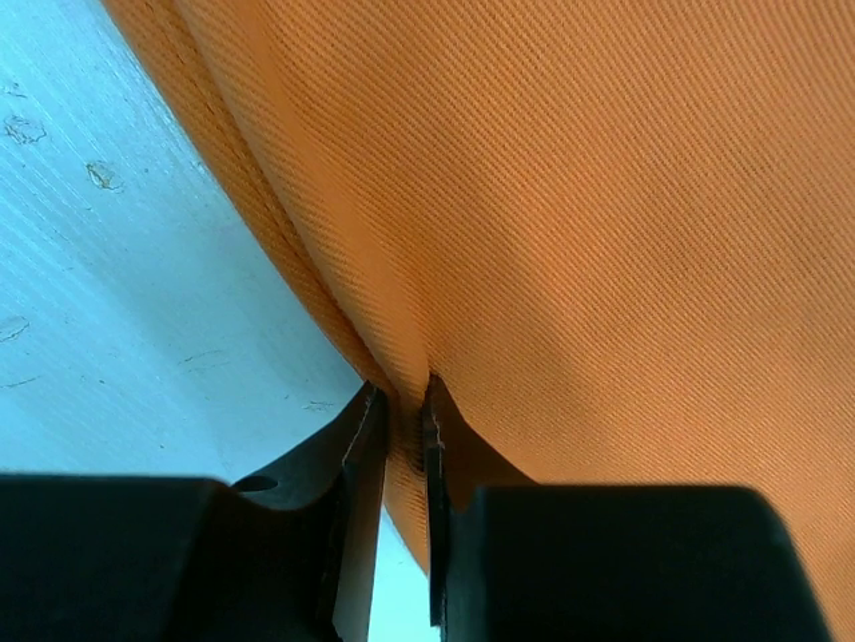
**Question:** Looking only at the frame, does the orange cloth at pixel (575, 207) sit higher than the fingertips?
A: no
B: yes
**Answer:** B

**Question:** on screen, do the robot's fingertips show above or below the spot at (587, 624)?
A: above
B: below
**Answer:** A

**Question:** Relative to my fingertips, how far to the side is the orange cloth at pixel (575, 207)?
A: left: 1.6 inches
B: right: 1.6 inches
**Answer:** B

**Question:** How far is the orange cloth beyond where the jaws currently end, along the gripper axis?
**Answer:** 0.7 inches.

